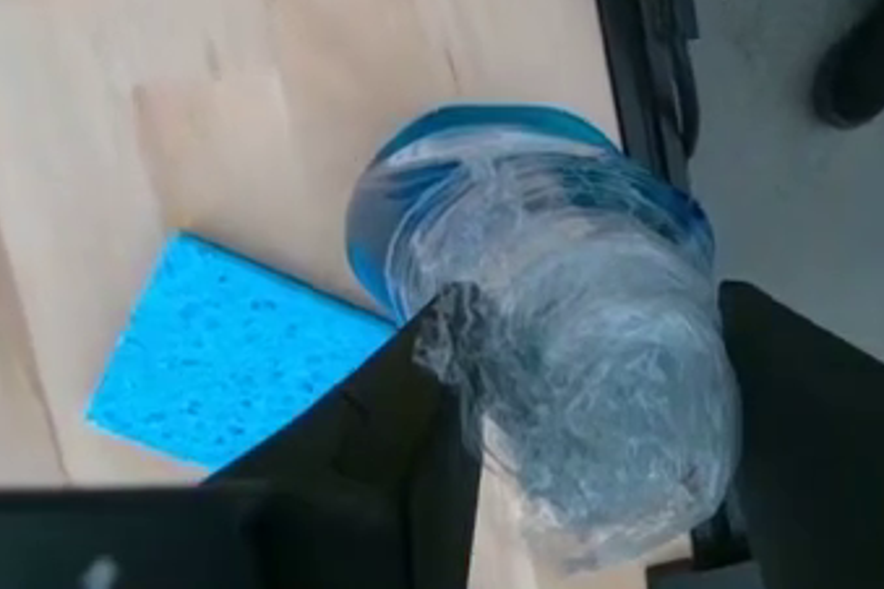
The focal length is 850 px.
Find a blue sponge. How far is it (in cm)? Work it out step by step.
Location: (241, 345)
Edge pixels: (197, 463), (281, 277)
Apparent size = √((281 - 197)² + (463 - 277)²) = 204 px
Physical size ≈ 6.3 cm
Distance = focal length · physical size / apparent size = 850 · 6.3 / 204 = 26.2 cm
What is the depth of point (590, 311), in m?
0.089
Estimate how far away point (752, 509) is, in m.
0.090
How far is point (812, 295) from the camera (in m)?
1.219
